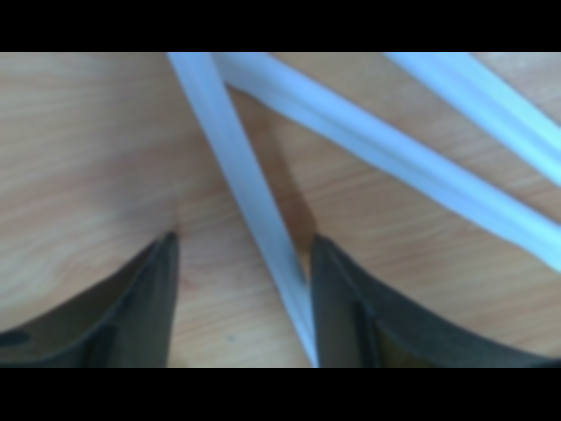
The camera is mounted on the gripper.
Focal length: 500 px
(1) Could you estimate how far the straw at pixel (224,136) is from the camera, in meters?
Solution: The straw at pixel (224,136) sits about 0.132 m away.
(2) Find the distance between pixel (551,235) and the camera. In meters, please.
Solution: Around 0.153 m.
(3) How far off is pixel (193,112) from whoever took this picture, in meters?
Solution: It's about 0.133 m away.
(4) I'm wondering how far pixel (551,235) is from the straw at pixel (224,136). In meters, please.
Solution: Best guess: 0.102 m.
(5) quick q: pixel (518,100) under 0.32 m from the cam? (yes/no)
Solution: Yes
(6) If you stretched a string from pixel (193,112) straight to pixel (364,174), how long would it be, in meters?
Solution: Close to 0.052 m.
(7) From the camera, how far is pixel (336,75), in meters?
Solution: Its depth is about 0.128 m.
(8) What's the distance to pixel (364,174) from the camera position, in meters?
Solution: Its depth is about 0.144 m.
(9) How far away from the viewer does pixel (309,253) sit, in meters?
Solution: It's 0.158 m away.
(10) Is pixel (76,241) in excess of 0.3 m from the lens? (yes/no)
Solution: No
